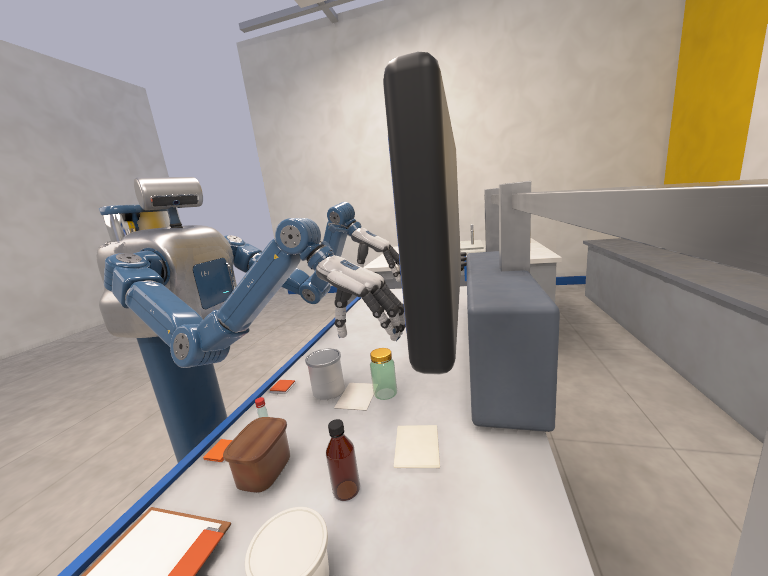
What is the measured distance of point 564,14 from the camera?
3.921 m

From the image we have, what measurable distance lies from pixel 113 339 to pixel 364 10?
233.62 inches

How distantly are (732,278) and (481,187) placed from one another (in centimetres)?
310.8

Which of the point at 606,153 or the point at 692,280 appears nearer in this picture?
the point at 692,280

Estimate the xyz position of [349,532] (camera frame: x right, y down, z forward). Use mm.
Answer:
(-59, 415, 530)

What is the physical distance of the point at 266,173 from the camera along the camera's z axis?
5472 millimetres

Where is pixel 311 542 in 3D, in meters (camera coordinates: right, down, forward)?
(-0.104, 0.365, 0.448)

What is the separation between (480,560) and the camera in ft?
1.537

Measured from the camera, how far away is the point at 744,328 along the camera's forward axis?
1775 mm

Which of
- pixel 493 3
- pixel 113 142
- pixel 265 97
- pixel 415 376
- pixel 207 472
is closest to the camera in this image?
pixel 207 472

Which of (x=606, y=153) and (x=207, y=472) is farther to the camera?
(x=606, y=153)

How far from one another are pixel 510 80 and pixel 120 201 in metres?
6.824

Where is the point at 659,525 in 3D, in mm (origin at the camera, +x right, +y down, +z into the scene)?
(1192, 1028, 1350)

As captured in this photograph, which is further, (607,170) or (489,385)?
(607,170)

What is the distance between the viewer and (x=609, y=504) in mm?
1460

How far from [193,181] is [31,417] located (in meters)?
3.173

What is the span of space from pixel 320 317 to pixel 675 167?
4.954 m

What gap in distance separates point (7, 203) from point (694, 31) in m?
8.852

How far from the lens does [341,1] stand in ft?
13.520

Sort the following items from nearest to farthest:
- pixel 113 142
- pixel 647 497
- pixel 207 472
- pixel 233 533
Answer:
pixel 233 533 → pixel 207 472 → pixel 647 497 → pixel 113 142

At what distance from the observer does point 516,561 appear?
0.462 m

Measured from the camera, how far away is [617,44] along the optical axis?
12.721ft

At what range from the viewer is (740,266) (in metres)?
0.149
